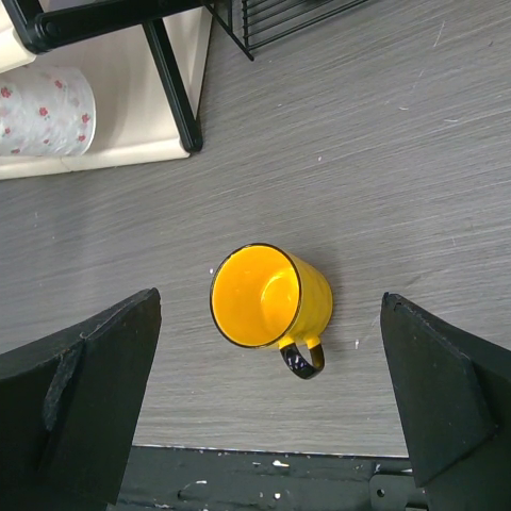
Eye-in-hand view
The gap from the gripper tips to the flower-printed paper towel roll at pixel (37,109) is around 448 mm.
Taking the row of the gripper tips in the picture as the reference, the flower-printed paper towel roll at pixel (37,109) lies above it.
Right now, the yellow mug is 271 mm from the gripper tips.
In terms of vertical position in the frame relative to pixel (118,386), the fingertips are further up.
